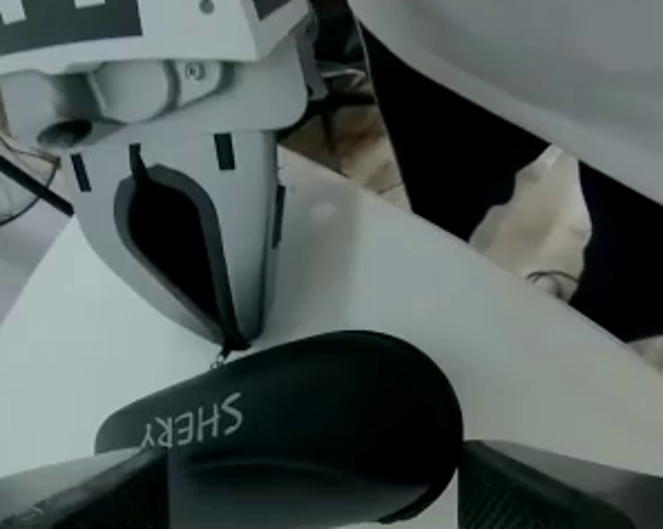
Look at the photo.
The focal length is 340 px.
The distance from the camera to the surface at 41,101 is 2.6 inches.
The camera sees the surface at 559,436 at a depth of 4.3 inches.
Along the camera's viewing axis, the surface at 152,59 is 3.0 inches out.
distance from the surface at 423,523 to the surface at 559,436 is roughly 2.5 inches
